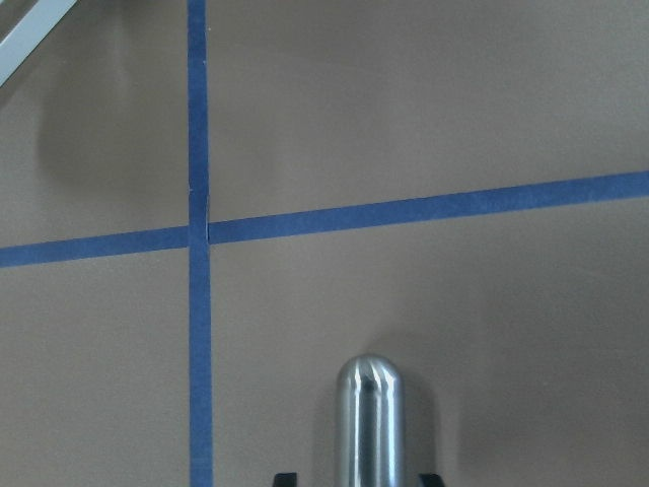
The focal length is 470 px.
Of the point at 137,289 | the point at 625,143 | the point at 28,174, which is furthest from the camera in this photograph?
the point at 28,174

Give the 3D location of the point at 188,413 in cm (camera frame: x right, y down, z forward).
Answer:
(-5.6, 6.8, 19.3)

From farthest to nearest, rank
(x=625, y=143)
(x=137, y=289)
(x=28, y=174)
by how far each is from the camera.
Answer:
(x=28, y=174) → (x=137, y=289) → (x=625, y=143)

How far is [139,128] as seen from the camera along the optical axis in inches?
8.79

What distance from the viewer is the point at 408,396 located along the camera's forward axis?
0.580 ft

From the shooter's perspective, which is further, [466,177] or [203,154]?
[203,154]

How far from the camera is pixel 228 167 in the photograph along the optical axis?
210 mm

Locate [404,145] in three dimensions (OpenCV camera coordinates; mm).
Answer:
(33, -42, 195)

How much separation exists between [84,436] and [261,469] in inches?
3.14

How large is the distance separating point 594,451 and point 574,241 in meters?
0.07

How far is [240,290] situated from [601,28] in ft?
0.59

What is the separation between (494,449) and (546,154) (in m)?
0.11

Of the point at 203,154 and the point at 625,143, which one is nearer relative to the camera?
the point at 625,143

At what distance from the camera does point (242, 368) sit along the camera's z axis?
0.19 meters

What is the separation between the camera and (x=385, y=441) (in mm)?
169

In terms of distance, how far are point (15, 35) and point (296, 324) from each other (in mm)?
205

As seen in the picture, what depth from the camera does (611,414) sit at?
162 mm

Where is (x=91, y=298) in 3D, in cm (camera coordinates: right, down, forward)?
(-10.5, 2.4, 21.2)

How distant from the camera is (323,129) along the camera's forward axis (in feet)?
0.67

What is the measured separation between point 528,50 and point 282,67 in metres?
0.10

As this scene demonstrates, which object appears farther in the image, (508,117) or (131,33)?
(131,33)

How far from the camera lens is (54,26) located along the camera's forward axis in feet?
0.81

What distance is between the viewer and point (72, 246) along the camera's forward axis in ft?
0.72
